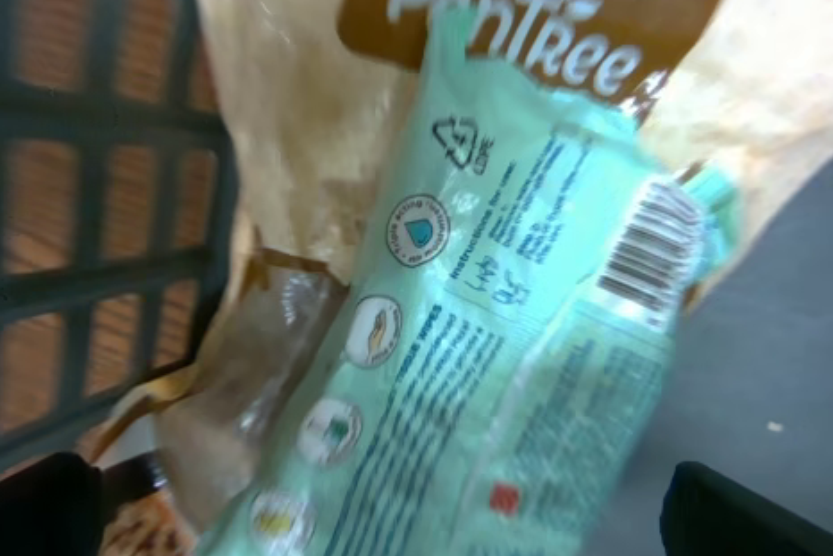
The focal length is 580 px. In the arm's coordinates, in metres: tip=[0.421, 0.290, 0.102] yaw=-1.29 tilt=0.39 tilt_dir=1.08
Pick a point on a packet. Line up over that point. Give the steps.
Packet: at (469, 408)
Where the gripper would land: (399, 438)
Offset right in the picture ≈ 0.012 m
Offset up in the picture ≈ 0.006 m
Picture right, in the arm's axes = (cos(yaw), sin(yaw)) = (cos(-1.29), sin(-1.29)) = (0.277, -0.961)
Picture up, in the arm's axes = (-sin(yaw), cos(yaw)) = (0.961, 0.277)
Move = offset right × picture right + offset up × picture up = 0.012 × (0.277, -0.961) + 0.006 × (0.961, 0.277) = (0.009, -0.010) m
New position = tip + move = (0.421, 0.290) + (0.009, -0.010) = (0.430, 0.280) m
Distance to move = √(0.009² + (-0.010)²) = 0.013 m
Lined up already (within 0.02 m)? 0.013 < 0.02, so yes
